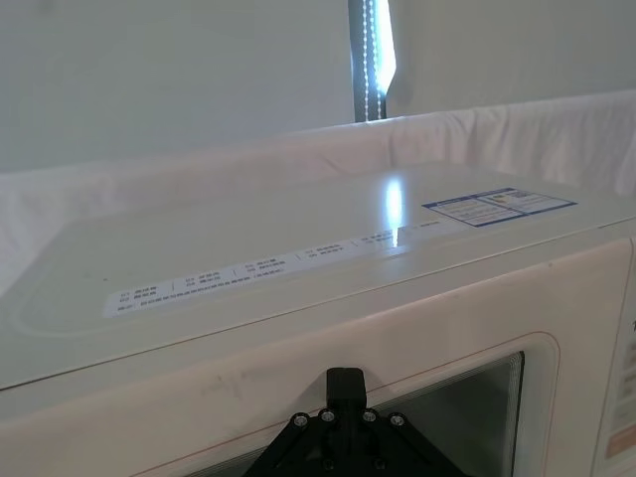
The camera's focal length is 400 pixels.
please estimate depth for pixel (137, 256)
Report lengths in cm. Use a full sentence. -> Pixel (137, 256) has a depth from the camera of 27.2 centimetres.
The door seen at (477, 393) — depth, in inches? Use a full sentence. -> From the viewpoint of this photo, the door seen at (477, 393) is 9.2 inches away.
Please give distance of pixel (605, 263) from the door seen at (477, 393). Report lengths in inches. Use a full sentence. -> A straight line from pixel (605, 263) to the door seen at (477, 393) would be 4.1 inches long.
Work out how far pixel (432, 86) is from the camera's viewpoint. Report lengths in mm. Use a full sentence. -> The estimated depth of pixel (432, 86) from the camera is 768 millimetres.
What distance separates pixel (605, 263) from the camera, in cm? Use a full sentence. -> Pixel (605, 263) sits 22.0 centimetres from the camera.
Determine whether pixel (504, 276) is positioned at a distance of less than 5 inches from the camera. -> No.
